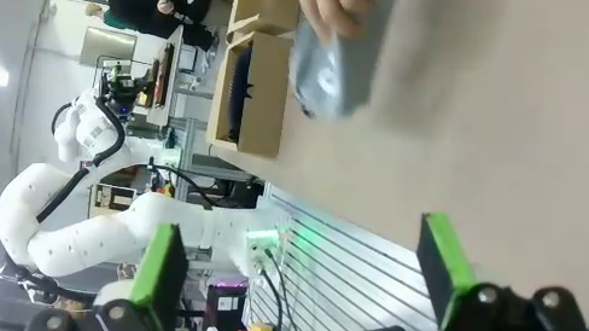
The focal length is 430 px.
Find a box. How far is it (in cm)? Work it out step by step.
Location: (258, 135)
Opposite edges: (240, 152), (261, 33)
Size in the image = √((261 − 240)² + (152 − 33)²) = 121 px
Real size ≈ 23.7 cm
Depth = focal length × real size / size in the image = 430 × 23.7 / 121 = 84.2 cm
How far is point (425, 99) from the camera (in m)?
0.489
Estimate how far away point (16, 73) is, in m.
4.976
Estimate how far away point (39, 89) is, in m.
5.673
